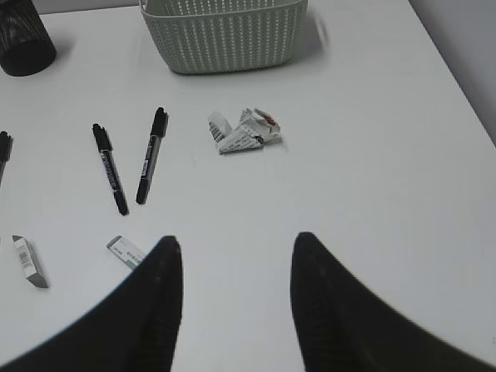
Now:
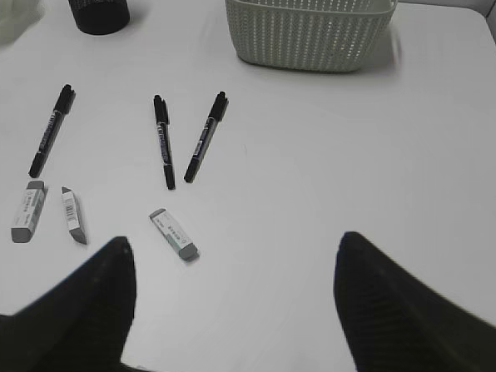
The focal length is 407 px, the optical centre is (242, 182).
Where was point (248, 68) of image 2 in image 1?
[183, 79]
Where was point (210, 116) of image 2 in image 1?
[152, 134]
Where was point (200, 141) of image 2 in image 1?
[146, 161]
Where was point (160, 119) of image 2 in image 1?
[102, 147]
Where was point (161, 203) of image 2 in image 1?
[117, 230]
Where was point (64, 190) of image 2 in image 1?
[15, 238]
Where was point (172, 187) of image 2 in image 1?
[125, 212]
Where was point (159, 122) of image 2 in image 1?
[101, 150]
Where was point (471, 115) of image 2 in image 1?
[401, 83]
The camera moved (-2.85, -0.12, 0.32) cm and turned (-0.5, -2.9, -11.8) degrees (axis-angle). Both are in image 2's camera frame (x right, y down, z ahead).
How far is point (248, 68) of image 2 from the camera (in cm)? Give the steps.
Same point in image 1: (183, 79)
Lens distortion: small
Without the rotation = (183, 79) rotated by (0.5, 2.9, 11.8) degrees = (226, 68)
Parallax in x = 226 - 248 = -22 px
Pixels from centre = 226 - 242 = -16 px
Depth = (focal length * move right - pixels from centre * move ahead) / parallax = (407 * (-2.85) - (-16) * 0.32) / (-22) = (-1159.95 - (-5.12)) / (-22) = -1154.83 / (-22) = 52.5 cm
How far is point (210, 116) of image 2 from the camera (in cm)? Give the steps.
Same point in image 1: (152, 134)
Lens distortion: small
Without the rotation = (152, 134) rotated by (0.5, 2.9, 11.8) degrees = (185, 116)
Parallax in x = 185 - 210 = -25 px
Pixels from centre = 185 - 242 = -57 px
Depth = (focal length * move right - pixels from centre * move ahead) / parallax = (407 * (-2.85) - (-57) * 0.32) / (-25) = (-1159.95 - (-18.24)) / (-25) = -1141.71 / (-25) = 45.7 cm
